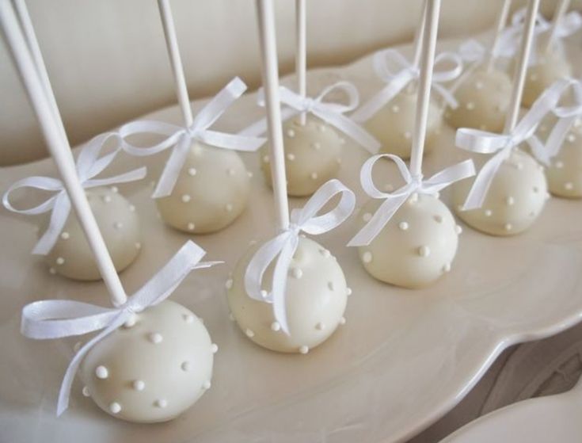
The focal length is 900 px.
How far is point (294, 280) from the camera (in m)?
0.260
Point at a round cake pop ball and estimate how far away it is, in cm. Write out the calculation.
Location: (150, 365)
Edge pixels: (92, 397), (207, 332)
Apparent size = √((207 - 92)² + (397 - 332)²) = 132 px
True size ≈ 3.6 cm
Distance = focal length · true size / apparent size = 900 · 3.6 / 132 = 24.5 cm
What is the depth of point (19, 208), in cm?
30.8
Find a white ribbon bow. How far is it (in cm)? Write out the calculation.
Location: (101, 316)
Edge pixels: (28, 337), (204, 253)
Apparent size = √((204 - 28)² + (337 - 253)²) = 195 px
True size ≈ 5.3 cm
Distance = focal length · true size / apparent size = 900 · 5.3 / 195 = 24.5 cm
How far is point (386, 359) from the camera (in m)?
0.270
